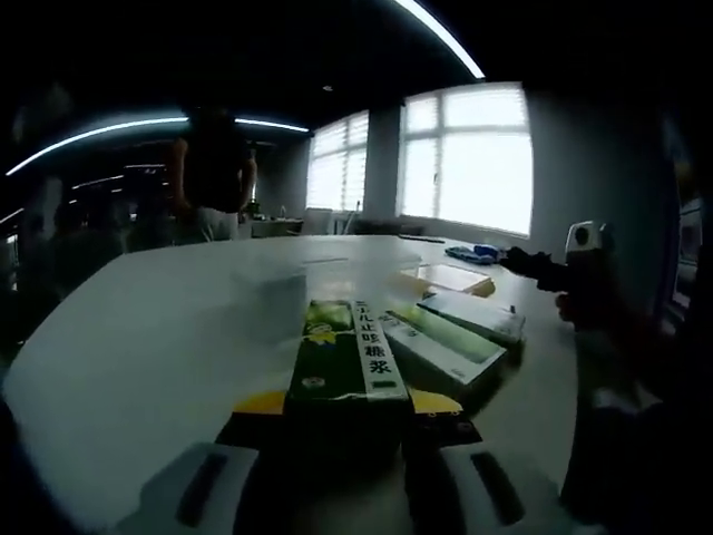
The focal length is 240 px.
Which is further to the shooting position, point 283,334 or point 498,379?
point 283,334

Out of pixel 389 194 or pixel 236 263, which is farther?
pixel 389 194

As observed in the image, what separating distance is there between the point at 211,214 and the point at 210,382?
4.176 feet

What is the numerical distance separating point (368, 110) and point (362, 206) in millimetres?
1525

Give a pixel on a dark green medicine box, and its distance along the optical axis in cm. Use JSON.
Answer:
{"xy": [342, 368], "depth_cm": 10.7}

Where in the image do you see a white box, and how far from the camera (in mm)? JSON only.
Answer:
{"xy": [477, 317], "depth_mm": 236}

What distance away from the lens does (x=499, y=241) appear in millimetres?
1853

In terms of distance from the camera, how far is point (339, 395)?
0.088 metres

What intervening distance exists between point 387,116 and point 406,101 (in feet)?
1.128

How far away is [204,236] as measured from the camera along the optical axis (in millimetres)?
1126

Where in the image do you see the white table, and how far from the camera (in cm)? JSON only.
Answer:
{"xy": [156, 334], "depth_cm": 19.4}

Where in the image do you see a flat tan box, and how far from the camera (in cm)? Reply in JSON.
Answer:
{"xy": [451, 280], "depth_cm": 45.7}

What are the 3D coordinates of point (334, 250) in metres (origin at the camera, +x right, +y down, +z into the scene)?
(-0.063, -0.111, 0.807)

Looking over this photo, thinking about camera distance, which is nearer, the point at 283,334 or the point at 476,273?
the point at 283,334

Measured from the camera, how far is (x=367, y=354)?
11.9 centimetres

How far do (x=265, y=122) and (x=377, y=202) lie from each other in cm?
278.2

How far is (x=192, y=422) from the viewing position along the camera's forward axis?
107 millimetres

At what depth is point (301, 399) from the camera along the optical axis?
8.5 cm

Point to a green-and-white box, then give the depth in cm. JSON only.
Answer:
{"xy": [437, 346], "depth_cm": 18.0}

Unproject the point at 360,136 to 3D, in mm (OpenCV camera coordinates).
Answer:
(112, -2180, 3036)

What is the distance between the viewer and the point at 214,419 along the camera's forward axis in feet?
0.384

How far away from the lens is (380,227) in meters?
2.925
